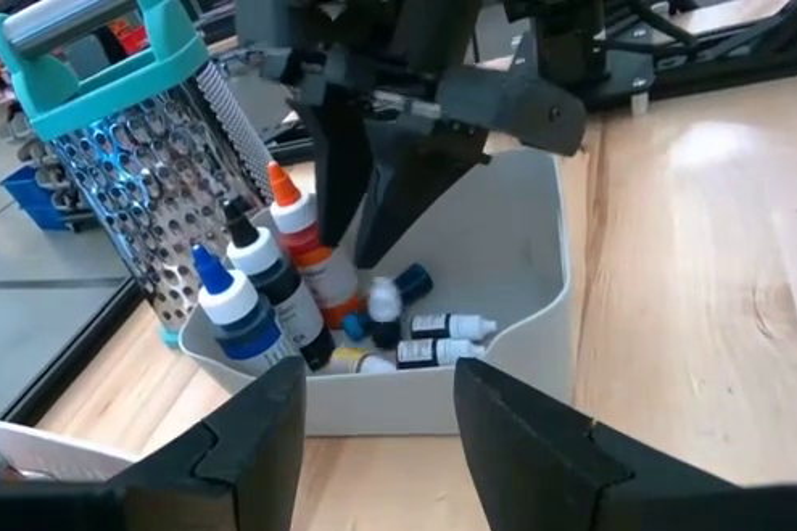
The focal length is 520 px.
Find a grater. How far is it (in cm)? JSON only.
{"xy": [147, 129], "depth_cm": 32.6}
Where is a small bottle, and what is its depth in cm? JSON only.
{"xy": [255, 345], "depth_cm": 27.1}
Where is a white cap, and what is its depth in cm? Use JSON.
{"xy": [226, 306], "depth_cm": 26.0}
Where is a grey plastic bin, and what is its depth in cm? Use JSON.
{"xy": [487, 240], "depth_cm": 31.3}
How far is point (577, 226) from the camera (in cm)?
35.1
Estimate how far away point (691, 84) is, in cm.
41.5
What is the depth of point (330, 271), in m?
0.33
